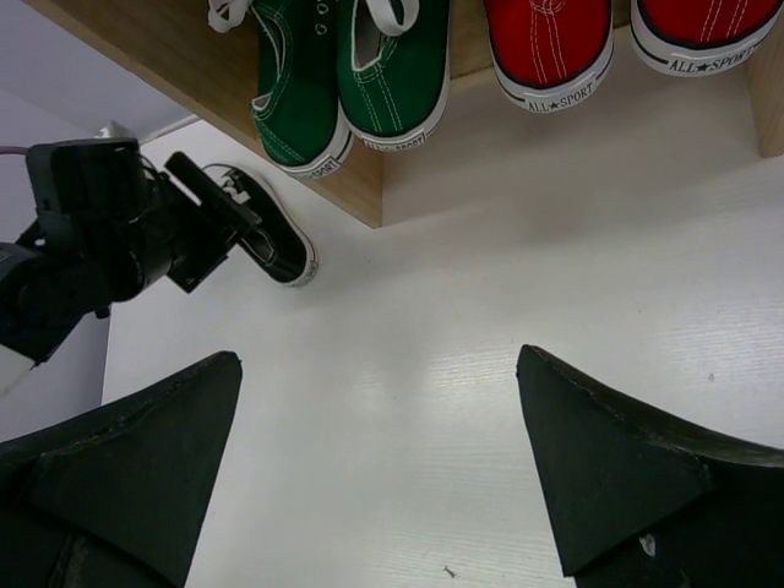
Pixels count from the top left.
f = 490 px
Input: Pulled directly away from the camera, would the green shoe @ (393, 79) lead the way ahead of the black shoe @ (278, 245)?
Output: No.
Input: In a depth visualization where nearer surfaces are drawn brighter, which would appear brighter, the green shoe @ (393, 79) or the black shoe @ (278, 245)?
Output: The green shoe.
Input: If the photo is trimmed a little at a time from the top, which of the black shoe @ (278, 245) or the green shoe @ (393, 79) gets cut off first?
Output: The green shoe.
